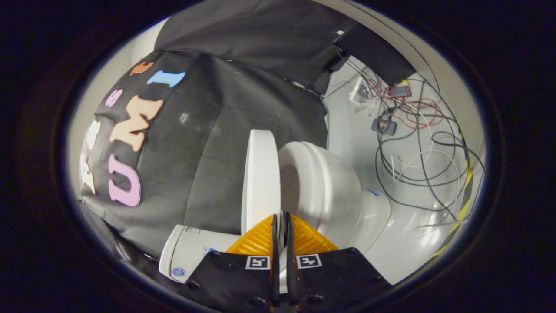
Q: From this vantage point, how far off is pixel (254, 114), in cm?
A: 81.9
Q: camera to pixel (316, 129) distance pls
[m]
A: 0.930
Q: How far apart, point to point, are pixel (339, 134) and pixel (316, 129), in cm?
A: 26.1
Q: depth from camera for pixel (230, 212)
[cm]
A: 68.4
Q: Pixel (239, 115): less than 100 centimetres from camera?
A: yes
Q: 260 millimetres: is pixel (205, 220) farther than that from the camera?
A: yes
